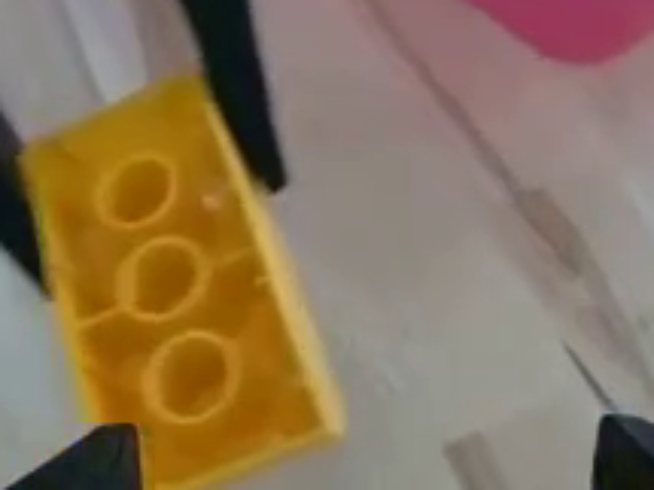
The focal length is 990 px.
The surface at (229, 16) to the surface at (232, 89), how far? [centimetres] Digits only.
1.0
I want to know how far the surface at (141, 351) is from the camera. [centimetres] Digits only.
13.8
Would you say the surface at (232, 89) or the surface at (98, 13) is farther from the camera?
surface at (98, 13)
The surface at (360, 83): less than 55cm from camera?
Yes.
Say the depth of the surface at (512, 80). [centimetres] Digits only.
32.5
